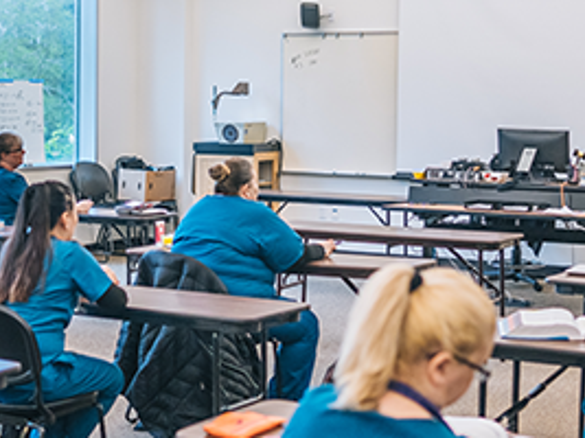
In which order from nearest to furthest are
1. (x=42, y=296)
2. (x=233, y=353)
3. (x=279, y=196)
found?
(x=42, y=296)
(x=233, y=353)
(x=279, y=196)

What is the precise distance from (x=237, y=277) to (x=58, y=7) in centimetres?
582

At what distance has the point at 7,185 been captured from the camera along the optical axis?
22.3 ft

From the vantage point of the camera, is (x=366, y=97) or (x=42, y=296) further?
(x=366, y=97)

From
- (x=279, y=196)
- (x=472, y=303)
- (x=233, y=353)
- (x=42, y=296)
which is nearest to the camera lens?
(x=472, y=303)

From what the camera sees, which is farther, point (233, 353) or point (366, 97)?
point (366, 97)

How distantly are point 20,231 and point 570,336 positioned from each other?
1525mm

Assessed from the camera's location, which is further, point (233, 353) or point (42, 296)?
point (233, 353)

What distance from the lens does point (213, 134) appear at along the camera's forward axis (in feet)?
34.8

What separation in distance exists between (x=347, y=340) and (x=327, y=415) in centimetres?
11

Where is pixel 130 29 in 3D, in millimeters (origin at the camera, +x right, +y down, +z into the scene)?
(-1303, -1523, 10622)

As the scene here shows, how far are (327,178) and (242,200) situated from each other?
5.56 m

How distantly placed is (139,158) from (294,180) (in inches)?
48.9

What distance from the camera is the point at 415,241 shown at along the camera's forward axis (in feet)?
20.8

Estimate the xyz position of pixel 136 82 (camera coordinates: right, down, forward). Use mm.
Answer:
(-1270, -1118, 10798)

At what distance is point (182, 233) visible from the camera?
482cm

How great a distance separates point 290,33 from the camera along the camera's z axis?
10.2 metres

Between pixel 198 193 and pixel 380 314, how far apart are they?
893 cm

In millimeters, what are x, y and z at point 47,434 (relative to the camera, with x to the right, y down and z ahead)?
(-700, 616, 3752)

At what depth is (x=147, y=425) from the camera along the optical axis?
424 cm

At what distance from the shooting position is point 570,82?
9308 millimetres

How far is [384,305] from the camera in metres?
1.60

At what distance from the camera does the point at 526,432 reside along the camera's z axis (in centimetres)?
487
